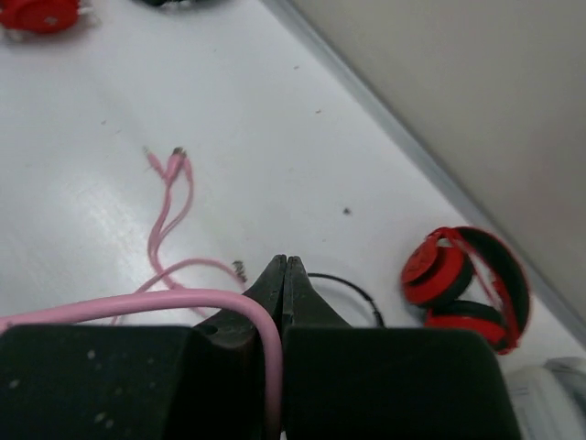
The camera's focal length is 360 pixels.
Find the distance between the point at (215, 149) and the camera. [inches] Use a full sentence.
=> Along the camera's viewing axis, the point at (215, 149) is 18.9 in out.
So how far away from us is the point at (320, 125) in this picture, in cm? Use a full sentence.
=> The point at (320, 125) has a depth from the camera of 53.5 cm.
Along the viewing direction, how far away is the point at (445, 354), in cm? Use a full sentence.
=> The estimated depth of the point at (445, 354) from the camera is 3.2 cm.
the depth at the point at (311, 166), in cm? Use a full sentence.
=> The depth of the point at (311, 166) is 50.7 cm.
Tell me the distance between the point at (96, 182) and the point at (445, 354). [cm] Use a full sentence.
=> The distance of the point at (96, 182) from the point at (445, 354) is about 47.6 cm.
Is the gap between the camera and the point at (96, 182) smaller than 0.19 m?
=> no
